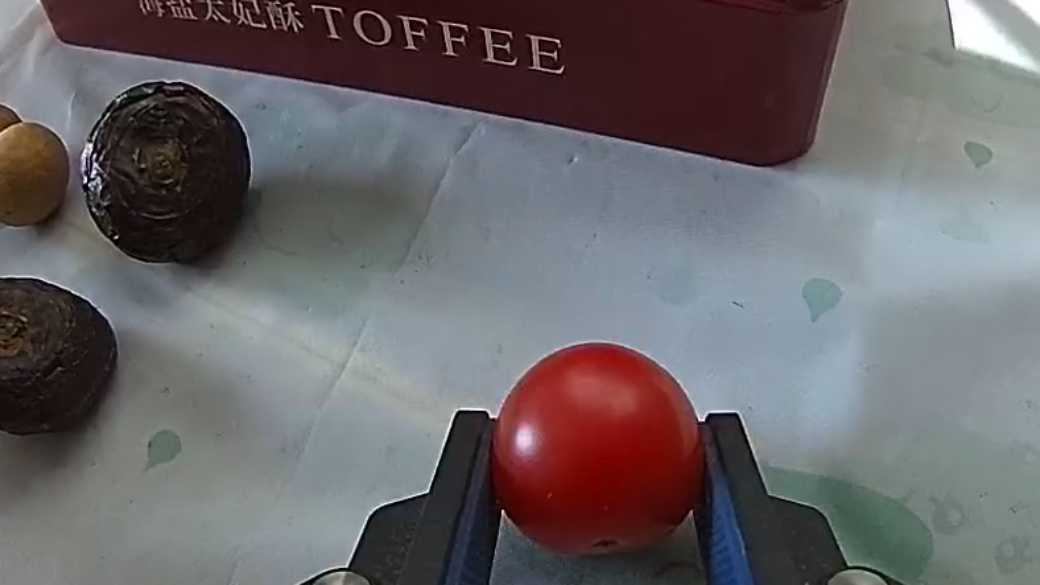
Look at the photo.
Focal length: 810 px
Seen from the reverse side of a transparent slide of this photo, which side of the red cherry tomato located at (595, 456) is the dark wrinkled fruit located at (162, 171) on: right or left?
right

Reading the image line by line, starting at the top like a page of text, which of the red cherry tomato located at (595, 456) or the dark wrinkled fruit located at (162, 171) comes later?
the red cherry tomato

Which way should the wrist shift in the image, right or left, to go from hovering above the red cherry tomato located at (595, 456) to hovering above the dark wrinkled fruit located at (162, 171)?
left

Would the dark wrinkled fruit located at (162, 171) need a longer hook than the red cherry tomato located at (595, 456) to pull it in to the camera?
yes

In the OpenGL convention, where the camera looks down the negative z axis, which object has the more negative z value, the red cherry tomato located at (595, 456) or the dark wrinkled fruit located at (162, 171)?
the dark wrinkled fruit

